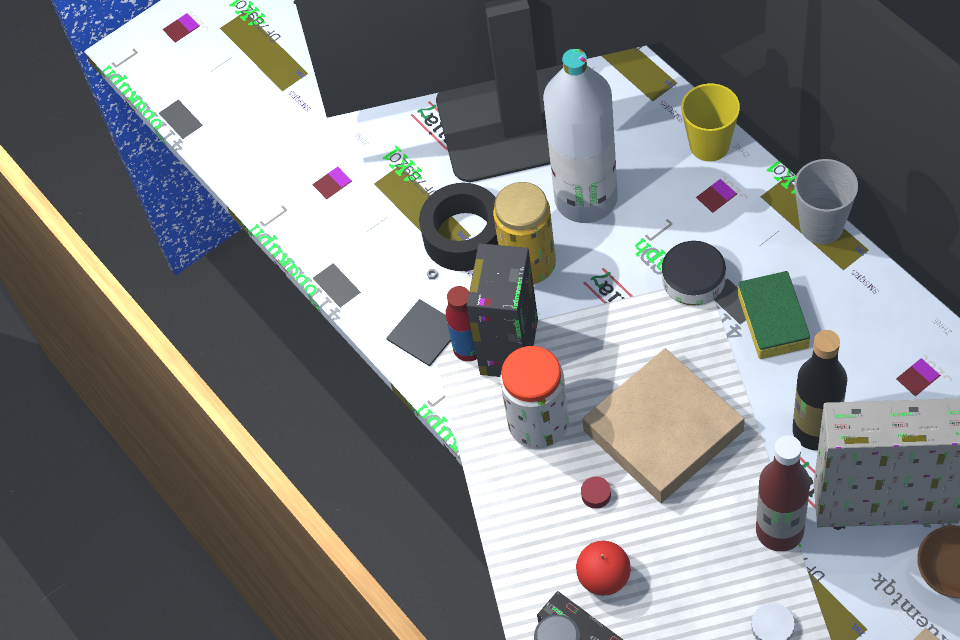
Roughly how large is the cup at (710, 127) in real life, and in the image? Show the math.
Physical size ≈ 10.6 cm
Edges: (710, 84), (710, 161)
Size in pixels = 161 - 84 = 77 px
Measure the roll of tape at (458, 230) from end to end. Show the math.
Physical size ≈ 12.3 cm
Edges: (456, 183), (460, 270)
Size in pixels = √((460 - 456)² + (270 - 183)²) = 87 px
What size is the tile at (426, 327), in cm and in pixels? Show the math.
Physical size ≈ 7.2 cm
Edges: (407, 352), (440, 312)
Size in pixels = √((440 - 407)² + (352 - 312)²) = 52 px
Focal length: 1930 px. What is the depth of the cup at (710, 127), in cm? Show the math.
Distance = focal length · physical size / size in pixels = 1930 · 10.6 / 77 = 265.7 cm
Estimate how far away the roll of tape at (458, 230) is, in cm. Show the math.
Distance = focal length · physical size / size in pixels = 1930 · 12.3 / 87 = 272.9 cm
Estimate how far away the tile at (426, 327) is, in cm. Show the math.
Distance = focal length · physical size / size in pixels = 1930 · 7.2 / 52 = 267.2 cm
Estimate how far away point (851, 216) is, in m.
2.94
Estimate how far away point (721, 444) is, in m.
2.45
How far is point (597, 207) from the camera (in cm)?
263.3
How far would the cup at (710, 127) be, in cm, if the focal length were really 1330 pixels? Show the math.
Distance = focal length · physical size / size in pixels = 1330 · 10.6 / 77 = 183.1 cm
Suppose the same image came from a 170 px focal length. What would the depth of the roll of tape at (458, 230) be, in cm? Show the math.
Distance = focal length · physical size / size in pixels = 170 · 12.3 / 87 = 24.0 cm
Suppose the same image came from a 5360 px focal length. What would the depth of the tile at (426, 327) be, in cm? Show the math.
Distance = focal length · physical size / size in pixels = 5360 · 7.2 / 52 = 742.2 cm
